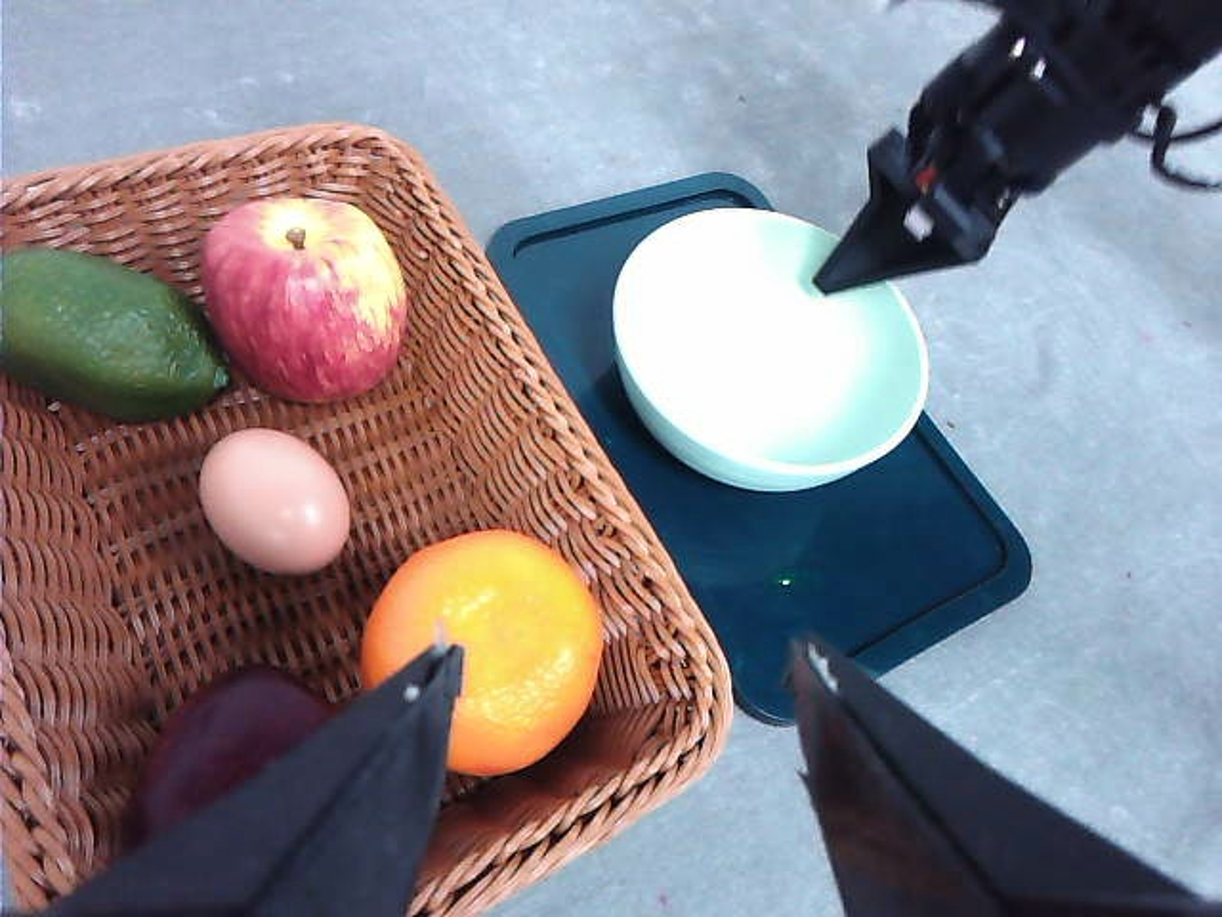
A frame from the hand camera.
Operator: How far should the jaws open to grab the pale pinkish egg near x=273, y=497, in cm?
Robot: Around 5.7 cm.
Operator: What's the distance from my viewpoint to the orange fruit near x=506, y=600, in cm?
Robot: Around 27.0 cm.
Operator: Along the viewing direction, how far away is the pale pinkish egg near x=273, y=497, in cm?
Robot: Around 29.2 cm.
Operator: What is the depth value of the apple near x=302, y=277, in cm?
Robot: Around 30.1 cm.
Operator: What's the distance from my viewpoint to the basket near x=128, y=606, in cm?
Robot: Around 30.1 cm.
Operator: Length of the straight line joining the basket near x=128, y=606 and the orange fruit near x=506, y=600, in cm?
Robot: Around 13.8 cm.
